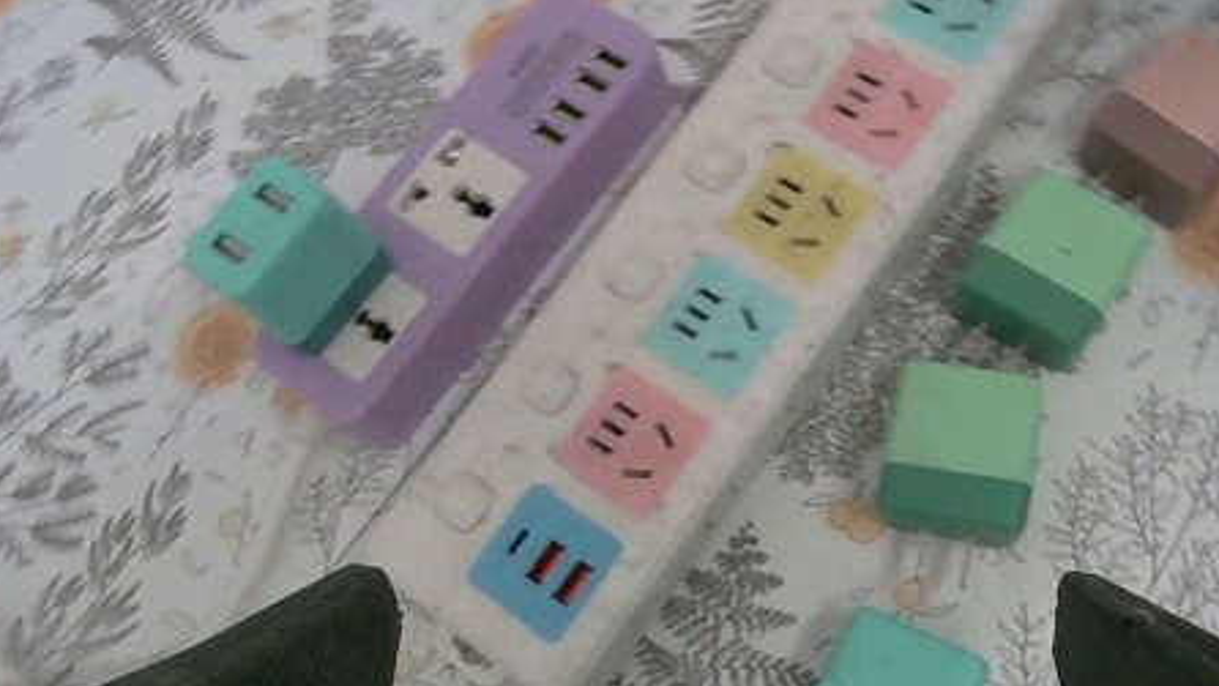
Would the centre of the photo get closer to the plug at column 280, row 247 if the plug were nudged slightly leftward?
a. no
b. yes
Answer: a
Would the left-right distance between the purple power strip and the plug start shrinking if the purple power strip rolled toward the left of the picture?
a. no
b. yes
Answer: b
